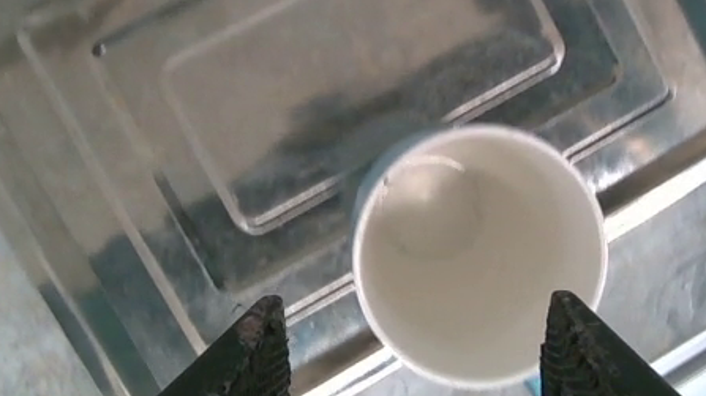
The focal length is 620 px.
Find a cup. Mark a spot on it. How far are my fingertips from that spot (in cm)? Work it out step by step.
Where the fingertips would meet: pixel (415, 326), depth ≈ 9.6 cm
Cup: pixel (480, 253), depth ≈ 27.5 cm
Forward = object depth − fingertip depth = 27.5 − 9.6 = 17.9 cm
Right of the fingertips ≈ 3.1 cm
Down from the fingertips ≈ 2.9 cm
Straight-line distance = √(forward² + right² + down²) = √(17.9² + 3.1² + 2.9²) = 18.4 cm
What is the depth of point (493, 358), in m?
0.203
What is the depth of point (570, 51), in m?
0.306
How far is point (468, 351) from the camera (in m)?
0.208
